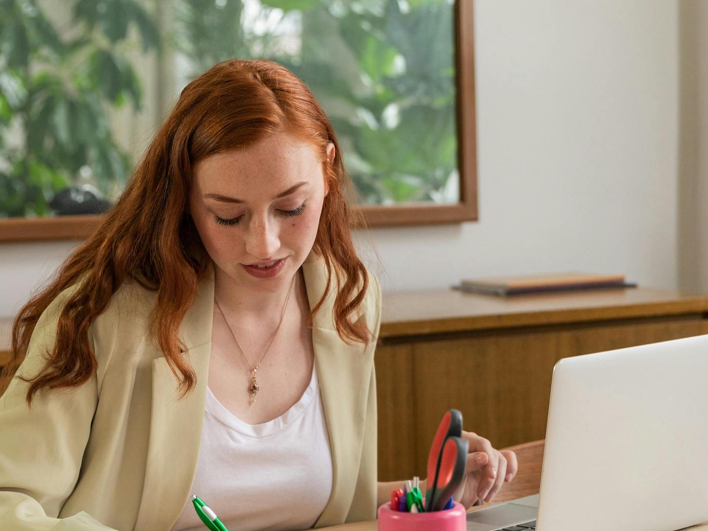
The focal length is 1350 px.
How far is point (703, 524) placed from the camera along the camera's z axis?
65.0 inches

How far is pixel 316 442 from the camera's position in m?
1.83

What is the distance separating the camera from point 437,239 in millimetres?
3339

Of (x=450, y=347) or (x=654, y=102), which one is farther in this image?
(x=654, y=102)

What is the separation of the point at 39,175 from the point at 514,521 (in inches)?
65.1

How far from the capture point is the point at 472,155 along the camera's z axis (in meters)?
3.34

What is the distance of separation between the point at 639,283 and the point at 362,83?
3.08 ft

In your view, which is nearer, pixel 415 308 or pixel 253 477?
pixel 253 477

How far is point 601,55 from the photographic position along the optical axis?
3504mm

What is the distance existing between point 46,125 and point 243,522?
1.44 metres

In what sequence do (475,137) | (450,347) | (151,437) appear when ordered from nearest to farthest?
(151,437)
(450,347)
(475,137)

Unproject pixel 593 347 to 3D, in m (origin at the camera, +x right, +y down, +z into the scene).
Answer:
(0.51, 0.17, 2.87)

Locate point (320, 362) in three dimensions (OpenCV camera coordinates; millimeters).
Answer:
(-46, 133, 1845)

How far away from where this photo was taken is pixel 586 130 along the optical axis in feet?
11.5

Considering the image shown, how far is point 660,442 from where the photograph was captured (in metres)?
1.54

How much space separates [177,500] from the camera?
5.56 feet

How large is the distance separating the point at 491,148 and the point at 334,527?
71.7 inches

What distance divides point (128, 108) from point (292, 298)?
4.15ft

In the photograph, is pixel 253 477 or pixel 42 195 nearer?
pixel 253 477

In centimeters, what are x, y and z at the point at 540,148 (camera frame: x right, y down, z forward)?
(48, -30, 345)

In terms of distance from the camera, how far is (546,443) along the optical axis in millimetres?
1430

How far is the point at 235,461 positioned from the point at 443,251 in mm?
1652

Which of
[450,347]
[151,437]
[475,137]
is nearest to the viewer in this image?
[151,437]
